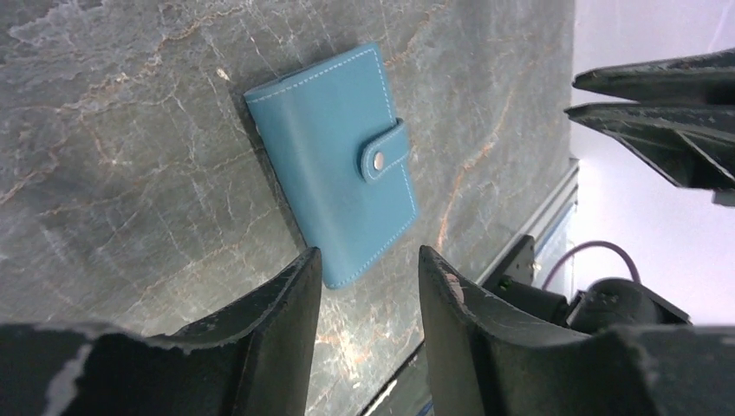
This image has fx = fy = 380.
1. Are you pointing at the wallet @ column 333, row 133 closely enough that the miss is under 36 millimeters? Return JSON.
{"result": true}
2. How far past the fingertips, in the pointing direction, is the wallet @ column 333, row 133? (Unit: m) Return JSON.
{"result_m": 0.055}
